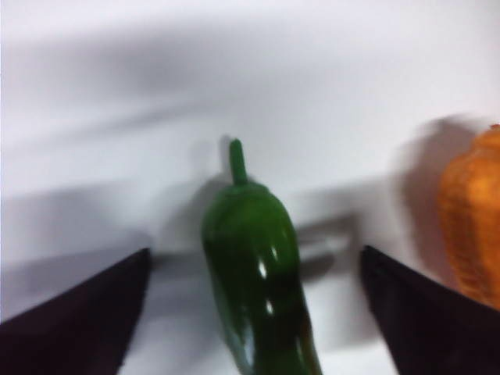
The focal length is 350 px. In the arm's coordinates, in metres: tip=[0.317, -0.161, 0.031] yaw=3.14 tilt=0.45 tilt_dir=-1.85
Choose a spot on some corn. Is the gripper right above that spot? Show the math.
Corn: pixel (472, 219)
Spot straight below the gripper: (255, 259)
Error right in the image ≈ 0.066 m
Error up in the image ≈ 0.015 m
Image right, in the arm's axes = (cos(yaw), sin(yaw)) = (cos(3.14), sin(3.14)) = (-1.000, 0.002)
Image up, in the arm's axes = (-sin(yaw), cos(yaw)) = (-0.002, -1.000)
Move = error right * image right + error up * image up = 0.066 * (-1.000, 0.002) + 0.015 * (-0.002, -1.000) = (-0.066, -0.015) m
Goal = tip + move = (0.317, -0.161) + (-0.066, -0.015) = (0.251, -0.176) m
Length of the move = sqrt((-0.066)^2 + (-0.015)^2) = 0.068 m
Lined up (within 0.02 m)? 0.068 >= 0.02, so no
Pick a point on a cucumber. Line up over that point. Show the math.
Cucumber: pixel (258, 281)
Spot straight below the gripper: (255, 259)
Error right in the image ≈ -0.002 m
Error up in the image ≈ -0.004 m
Image right, in the arm's axes = (cos(yaw), sin(yaw)) = (cos(3.14), sin(3.14)) = (-1.000, 0.002)
Image up, in the arm's axes = (-sin(yaw), cos(yaw)) = (-0.002, -1.000)
Move = error right * image right + error up * image up = -0.002 * (-1.000, 0.002) + (-0.004) * (-0.002, -1.000) = (0.002, 0.004) m
Goal = tip + move = (0.317, -0.161) + (0.002, 0.004) = (0.319, -0.157) m
Length of the move = sqrt(0.002^2 + 0.004^2) = 0.004 m
Lined up before the move (within 0.02 m)? 0.004 < 0.02, so yes
